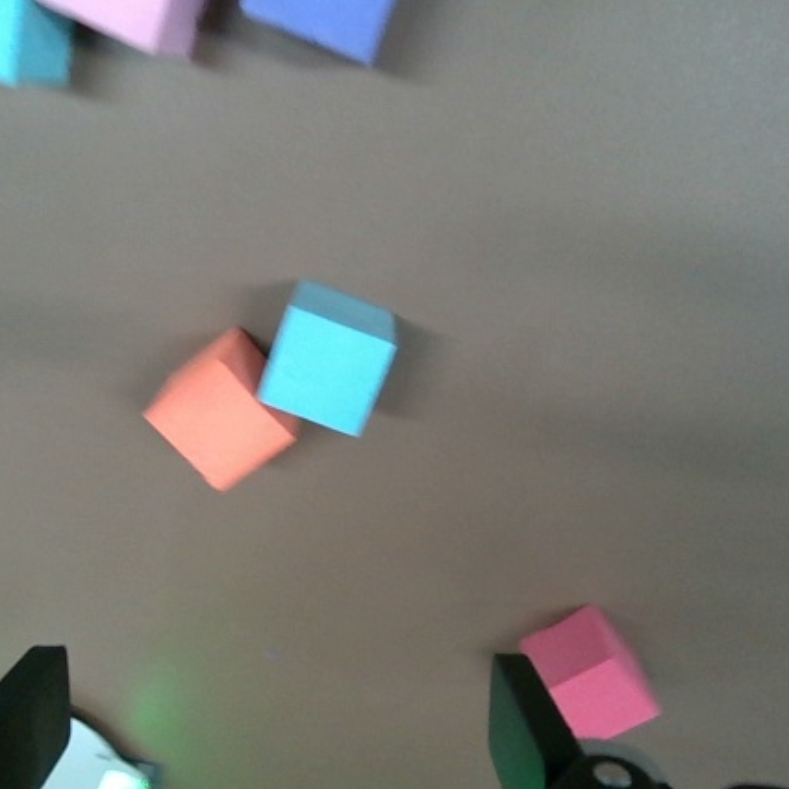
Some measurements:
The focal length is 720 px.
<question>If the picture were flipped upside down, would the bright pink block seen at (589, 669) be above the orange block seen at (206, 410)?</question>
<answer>Yes.</answer>
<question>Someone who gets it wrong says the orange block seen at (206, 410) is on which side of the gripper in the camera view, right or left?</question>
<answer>Right.</answer>
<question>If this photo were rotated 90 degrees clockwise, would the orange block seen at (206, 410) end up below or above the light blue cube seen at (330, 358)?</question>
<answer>Above.</answer>
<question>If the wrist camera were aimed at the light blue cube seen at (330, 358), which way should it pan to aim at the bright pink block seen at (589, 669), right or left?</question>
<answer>Right.</answer>
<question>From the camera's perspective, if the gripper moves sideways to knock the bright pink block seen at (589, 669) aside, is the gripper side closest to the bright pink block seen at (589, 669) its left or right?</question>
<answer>Right.</answer>
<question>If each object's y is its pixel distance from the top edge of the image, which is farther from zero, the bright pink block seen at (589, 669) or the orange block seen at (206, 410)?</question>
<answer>The bright pink block.</answer>
